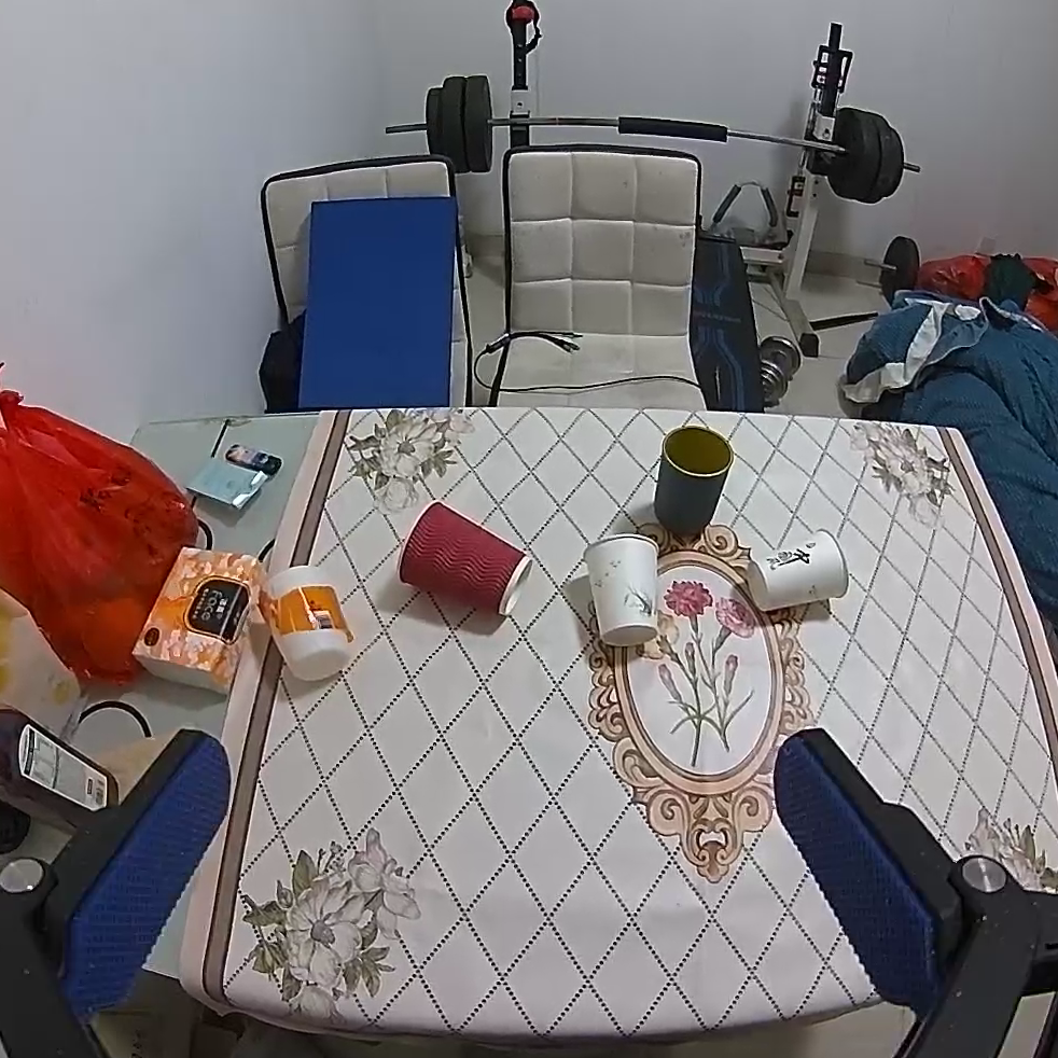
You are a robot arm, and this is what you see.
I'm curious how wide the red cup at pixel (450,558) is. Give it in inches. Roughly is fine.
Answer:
Probably around 3 inches.
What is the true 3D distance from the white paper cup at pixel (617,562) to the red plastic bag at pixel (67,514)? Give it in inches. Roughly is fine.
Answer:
Around 22 inches.
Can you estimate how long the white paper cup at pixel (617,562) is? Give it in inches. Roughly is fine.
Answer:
About 4 inches, I think.
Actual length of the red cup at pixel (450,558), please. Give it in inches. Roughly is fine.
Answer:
Probably 5 inches.
